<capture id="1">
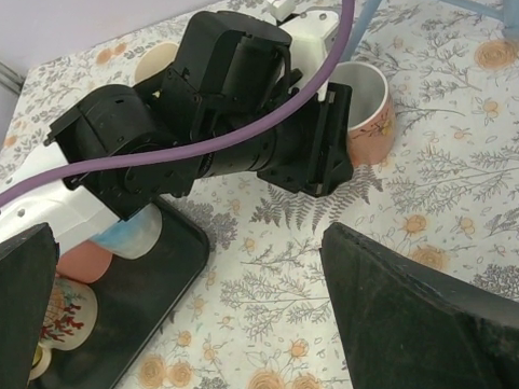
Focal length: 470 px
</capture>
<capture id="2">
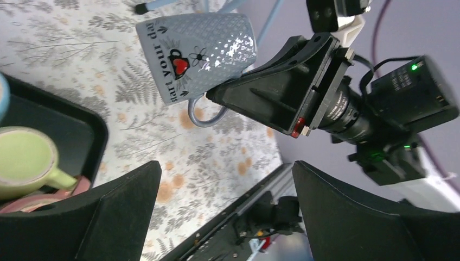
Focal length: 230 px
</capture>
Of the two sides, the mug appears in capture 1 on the right.
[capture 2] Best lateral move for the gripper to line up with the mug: left.
